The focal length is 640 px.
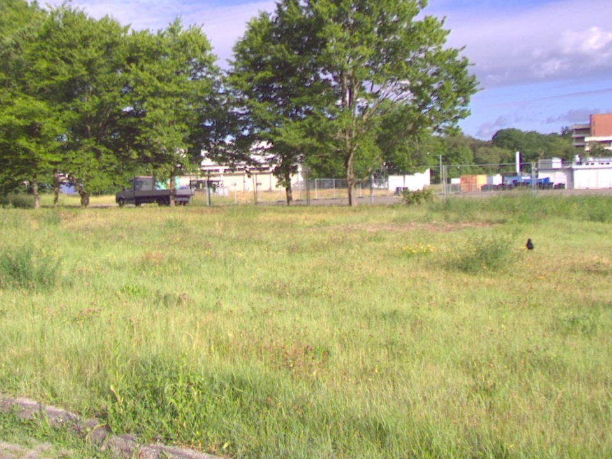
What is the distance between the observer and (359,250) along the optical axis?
1257 centimetres

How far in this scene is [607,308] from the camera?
26.4ft

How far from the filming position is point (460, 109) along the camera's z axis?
26252 millimetres

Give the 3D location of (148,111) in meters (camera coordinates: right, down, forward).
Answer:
(-7.60, -5.57, 29.95)

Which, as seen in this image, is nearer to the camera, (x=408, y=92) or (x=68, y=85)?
(x=408, y=92)

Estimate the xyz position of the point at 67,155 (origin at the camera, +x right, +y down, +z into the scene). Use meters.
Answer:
(-12.95, -3.88, 33.01)

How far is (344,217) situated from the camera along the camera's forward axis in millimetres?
24101

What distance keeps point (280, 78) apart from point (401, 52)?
6.96 metres

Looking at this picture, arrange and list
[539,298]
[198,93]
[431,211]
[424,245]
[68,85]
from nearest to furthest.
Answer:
[539,298]
[424,245]
[431,211]
[198,93]
[68,85]

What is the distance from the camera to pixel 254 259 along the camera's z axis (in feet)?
37.0

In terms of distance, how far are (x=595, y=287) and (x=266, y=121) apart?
18.9 metres

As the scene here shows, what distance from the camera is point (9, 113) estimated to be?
92.9 ft

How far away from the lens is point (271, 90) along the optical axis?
1186 inches

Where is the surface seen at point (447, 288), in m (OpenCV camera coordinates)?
(1.80, 0.73, 8.93)

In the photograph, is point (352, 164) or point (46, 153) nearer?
point (352, 164)

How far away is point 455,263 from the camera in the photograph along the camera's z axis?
11.2 m

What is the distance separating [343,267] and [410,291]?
6.16ft

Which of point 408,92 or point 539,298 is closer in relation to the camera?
point 539,298

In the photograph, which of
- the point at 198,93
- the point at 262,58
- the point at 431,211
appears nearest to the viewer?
the point at 431,211

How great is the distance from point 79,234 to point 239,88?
13.8 meters

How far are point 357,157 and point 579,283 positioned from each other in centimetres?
1987

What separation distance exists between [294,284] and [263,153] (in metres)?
20.7

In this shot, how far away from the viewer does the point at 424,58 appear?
28.9 metres
